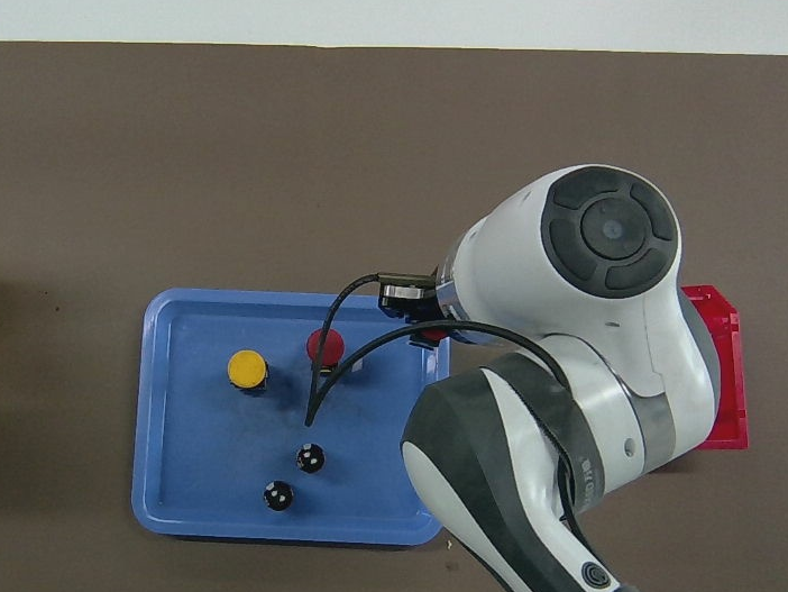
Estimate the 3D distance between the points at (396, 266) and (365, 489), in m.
0.253
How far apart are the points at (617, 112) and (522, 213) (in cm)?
58.9
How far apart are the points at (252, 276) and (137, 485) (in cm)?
26.4
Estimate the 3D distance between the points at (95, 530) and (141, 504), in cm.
6.8
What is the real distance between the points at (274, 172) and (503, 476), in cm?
58.1
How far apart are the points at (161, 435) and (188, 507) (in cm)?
8.4
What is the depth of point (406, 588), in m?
0.834
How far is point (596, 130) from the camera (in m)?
0.889
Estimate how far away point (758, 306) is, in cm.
86.6
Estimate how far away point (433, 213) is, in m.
0.880
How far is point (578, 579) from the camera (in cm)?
37.3
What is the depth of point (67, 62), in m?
0.894
